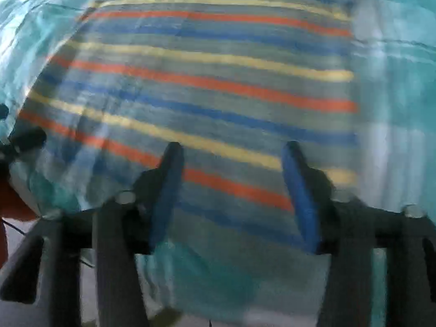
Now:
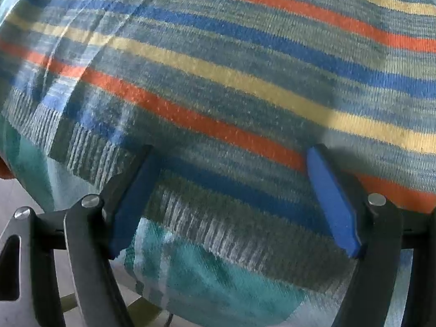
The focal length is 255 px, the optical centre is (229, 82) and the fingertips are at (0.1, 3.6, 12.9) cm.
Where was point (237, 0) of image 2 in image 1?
[201, 88]
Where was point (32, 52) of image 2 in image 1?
[56, 124]
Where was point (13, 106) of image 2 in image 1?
[47, 165]
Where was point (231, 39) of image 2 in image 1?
[196, 116]
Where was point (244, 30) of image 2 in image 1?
[206, 111]
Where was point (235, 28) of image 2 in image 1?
[199, 109]
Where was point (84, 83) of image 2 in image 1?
[104, 150]
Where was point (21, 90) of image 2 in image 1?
[52, 153]
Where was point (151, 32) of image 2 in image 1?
[146, 115]
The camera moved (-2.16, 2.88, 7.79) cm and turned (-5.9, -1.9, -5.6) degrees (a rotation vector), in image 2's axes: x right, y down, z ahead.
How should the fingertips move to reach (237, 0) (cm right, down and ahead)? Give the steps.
Same point in image 1: (201, 88)
Lens distortion: small
Corrected for the turn = (201, 88) rotated by (5.9, 1.9, 5.6) degrees = (210, 59)
Shift in y = 59 - 0 = 59 px
Pixels from centre = 59 - 82 = -23 px
Depth = (focal length * move down - pixels from centre * move ahead) / shift = (255 * 2.88 - (-23) * 7.79) / 59 = (734.4 - (-179.17)) / 59 = 913.57 / 59 = 15.5 cm
Right of the camera: about 0.5 cm
Down from the camera: about -5.2 cm
Offset = (right, down, depth) - fingertips = (0.5, -5.2, 15.5) - (0.1, 3.6, 12.9) = (0.4, -8.8, 2.6) cm
If I closed now, would that point be between the fingertips? no
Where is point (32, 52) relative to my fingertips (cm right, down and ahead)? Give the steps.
Same point in image 1: (56, 124)
Lens distortion: too large to triangulate
Estimated depth: about 16.4 cm
Right of the camera: about -16.3 cm
Down from the camera: about -2.5 cm
Offset = (right, down, depth) - fingertips = (-16.3, -2.5, 16.4) - (0.1, 3.6, 12.9) = (-16.4, -6.1, 3.5) cm
If I closed now, would that point be between the fingertips? no
